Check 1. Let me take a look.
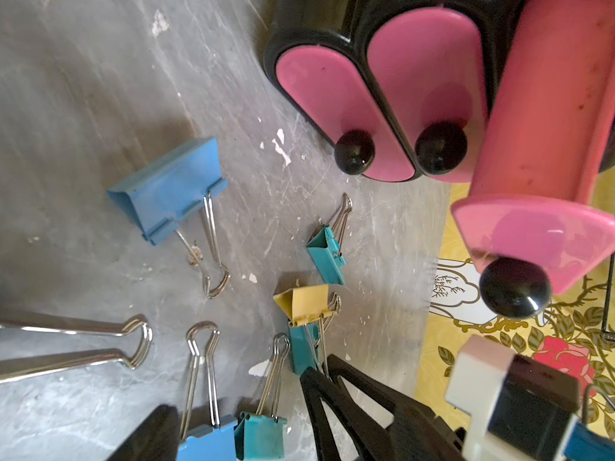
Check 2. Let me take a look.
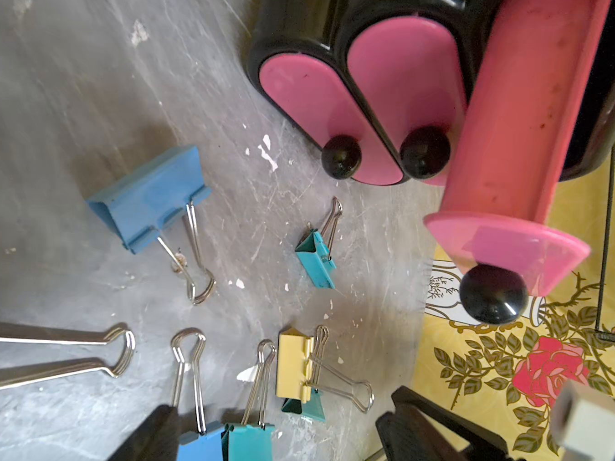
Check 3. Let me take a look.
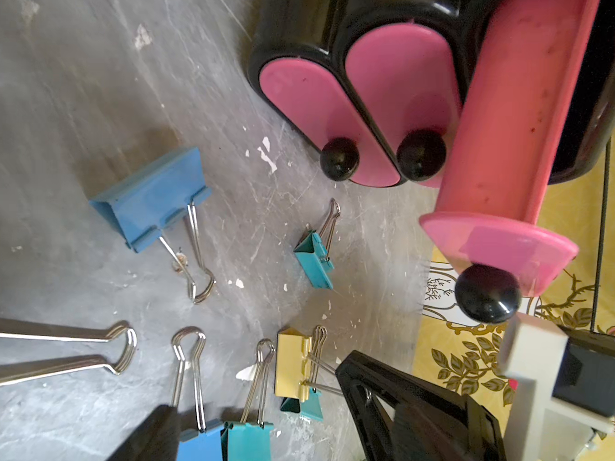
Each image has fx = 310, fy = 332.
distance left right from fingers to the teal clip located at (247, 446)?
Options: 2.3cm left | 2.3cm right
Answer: 2.3cm left
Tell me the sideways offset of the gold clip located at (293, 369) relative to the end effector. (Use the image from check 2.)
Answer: 1.0cm right.
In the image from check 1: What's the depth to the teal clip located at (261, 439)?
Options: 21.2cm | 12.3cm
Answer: 21.2cm
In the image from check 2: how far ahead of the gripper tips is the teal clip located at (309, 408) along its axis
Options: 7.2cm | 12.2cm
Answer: 12.2cm
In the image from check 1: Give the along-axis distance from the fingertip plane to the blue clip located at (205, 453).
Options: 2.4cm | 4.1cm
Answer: 4.1cm
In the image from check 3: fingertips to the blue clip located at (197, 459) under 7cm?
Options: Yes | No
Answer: No
